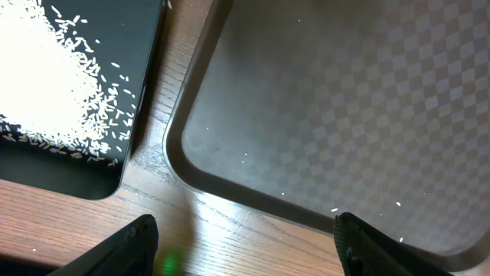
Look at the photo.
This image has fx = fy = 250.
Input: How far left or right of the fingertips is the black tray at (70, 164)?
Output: Left by 16.5 centimetres.
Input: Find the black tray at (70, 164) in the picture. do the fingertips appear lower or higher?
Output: Lower.
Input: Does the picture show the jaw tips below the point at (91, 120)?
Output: Yes.
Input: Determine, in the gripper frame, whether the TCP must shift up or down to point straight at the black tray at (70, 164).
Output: Down.
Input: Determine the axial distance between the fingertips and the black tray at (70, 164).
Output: 12.5 centimetres.
